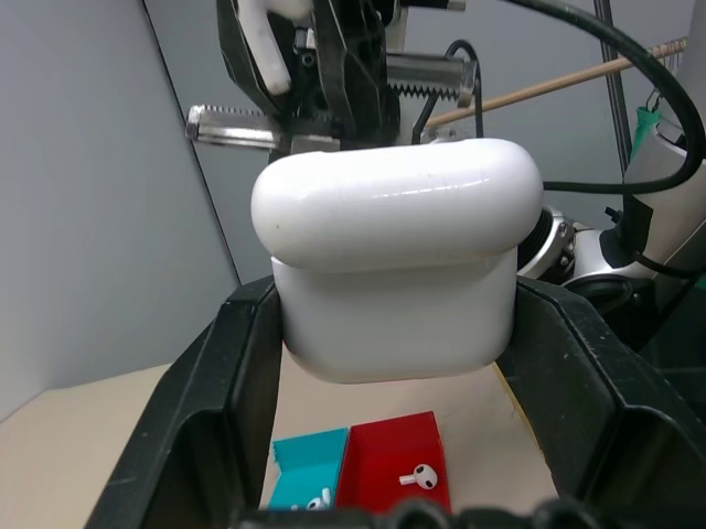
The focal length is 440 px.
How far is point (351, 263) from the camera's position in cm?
7.5

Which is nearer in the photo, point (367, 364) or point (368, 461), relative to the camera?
point (367, 364)

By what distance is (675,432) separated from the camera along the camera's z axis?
56 mm

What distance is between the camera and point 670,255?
272mm

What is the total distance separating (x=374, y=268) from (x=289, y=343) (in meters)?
0.030

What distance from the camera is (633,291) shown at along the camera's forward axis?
0.285 meters

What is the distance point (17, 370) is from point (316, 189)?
92.7cm

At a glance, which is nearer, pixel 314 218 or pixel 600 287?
pixel 314 218

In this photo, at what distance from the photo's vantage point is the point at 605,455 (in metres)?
0.062

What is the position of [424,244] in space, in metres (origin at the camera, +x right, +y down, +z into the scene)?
(0.012, -0.004, 0.072)

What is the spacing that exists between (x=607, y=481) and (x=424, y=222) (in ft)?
0.157

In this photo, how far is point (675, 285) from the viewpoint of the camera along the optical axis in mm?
286

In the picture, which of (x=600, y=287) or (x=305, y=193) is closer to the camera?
(x=305, y=193)

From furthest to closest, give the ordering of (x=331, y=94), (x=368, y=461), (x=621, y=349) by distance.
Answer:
(x=368, y=461) > (x=331, y=94) > (x=621, y=349)

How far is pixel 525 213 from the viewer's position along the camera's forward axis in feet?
0.237

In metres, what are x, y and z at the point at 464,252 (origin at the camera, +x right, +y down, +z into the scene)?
(0.019, -0.002, 0.074)

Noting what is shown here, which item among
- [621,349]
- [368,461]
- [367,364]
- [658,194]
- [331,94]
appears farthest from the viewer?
[368,461]

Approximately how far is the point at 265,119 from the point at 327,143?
0.088ft

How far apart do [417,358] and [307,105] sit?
104 millimetres

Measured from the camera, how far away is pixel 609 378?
0.061 meters

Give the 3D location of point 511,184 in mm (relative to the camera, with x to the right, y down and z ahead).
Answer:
(26, -14, 71)

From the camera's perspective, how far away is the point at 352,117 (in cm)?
14.9

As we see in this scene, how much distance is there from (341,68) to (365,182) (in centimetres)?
8.1
